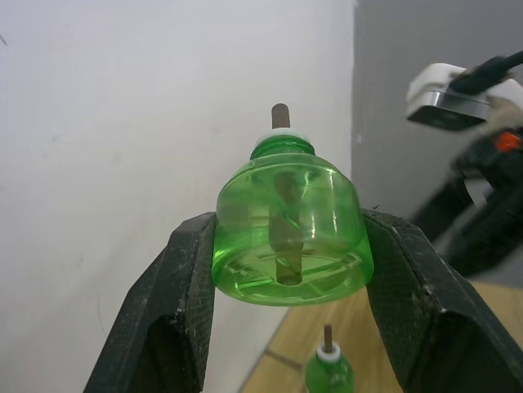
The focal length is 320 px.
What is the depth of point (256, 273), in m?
0.09
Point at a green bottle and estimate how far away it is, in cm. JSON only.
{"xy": [291, 241], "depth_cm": 7.5}
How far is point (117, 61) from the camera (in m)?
0.19
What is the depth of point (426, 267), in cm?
6.4
